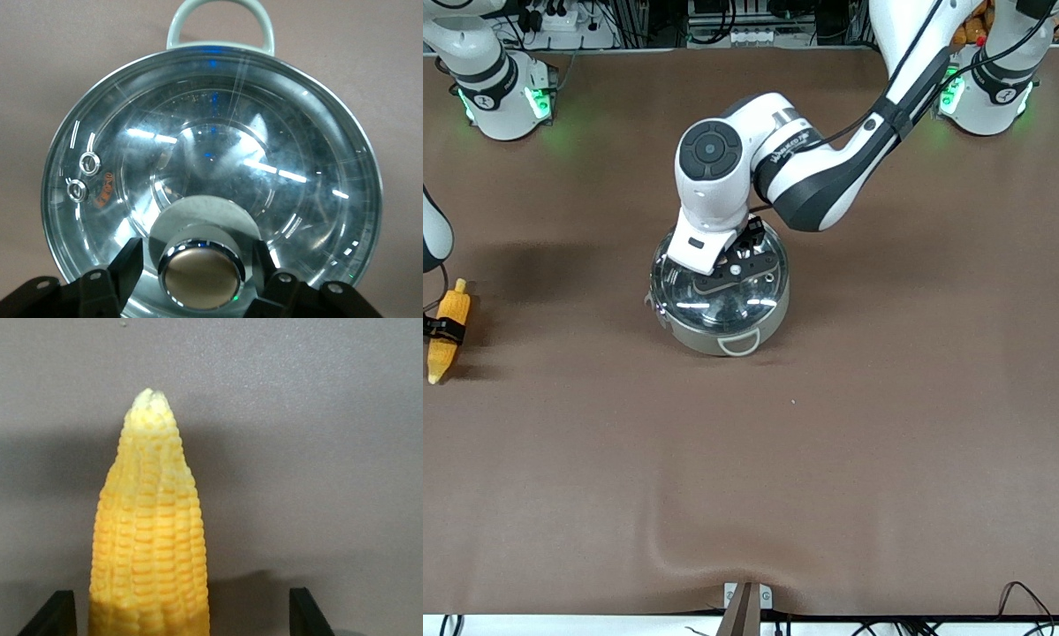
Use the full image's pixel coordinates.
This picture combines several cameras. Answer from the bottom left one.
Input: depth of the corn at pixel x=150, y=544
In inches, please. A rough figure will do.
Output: 5 inches
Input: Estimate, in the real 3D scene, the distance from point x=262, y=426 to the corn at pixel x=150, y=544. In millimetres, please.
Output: 69 millimetres
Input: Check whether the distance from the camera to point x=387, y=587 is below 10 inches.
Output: yes
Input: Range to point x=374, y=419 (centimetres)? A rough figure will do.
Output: 16 centimetres
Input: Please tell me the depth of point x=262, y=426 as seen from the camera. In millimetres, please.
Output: 156 millimetres
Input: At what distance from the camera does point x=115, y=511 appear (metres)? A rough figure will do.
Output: 0.13 metres
